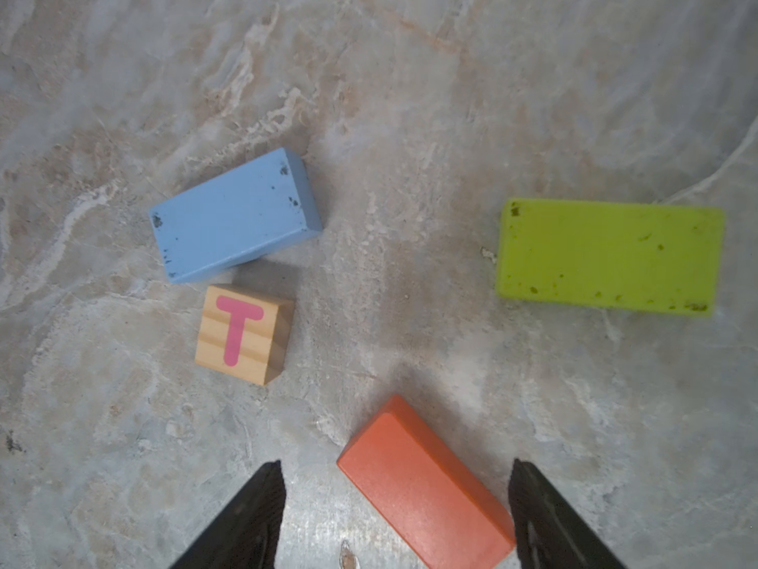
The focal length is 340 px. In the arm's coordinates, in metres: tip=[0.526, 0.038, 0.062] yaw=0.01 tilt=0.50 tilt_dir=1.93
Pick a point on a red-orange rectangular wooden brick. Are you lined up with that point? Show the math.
Red-orange rectangular wooden brick: pixel (426, 487)
Going straight down, the gripper lands at: (404, 443)
Offset right in the picture ≈ 0.008 m
Offset up in the picture ≈ -0.014 m
Picture right, in the arm's axes = (cos(yaw), sin(yaw)) = (cos(0.01), sin(0.01)) = (1.000, 0.010)
Picture up, in the arm's axes = (-sin(yaw), cos(yaw)) = (-0.010, 1.000)
Move = offset right · picture right + offset up · picture up = 0.008 · (1.000, 0.010) + (-0.014) · (-0.010, 1.000) = (0.008, -0.014) m
New position = tip + move = (0.526, 0.038) + (0.008, -0.014) = (0.534, 0.024) m
Length of the move = √(0.008² + (-0.014)²) = 0.016 m
Lined up (within 0.02 m)? 0.016 < 0.02, so yes
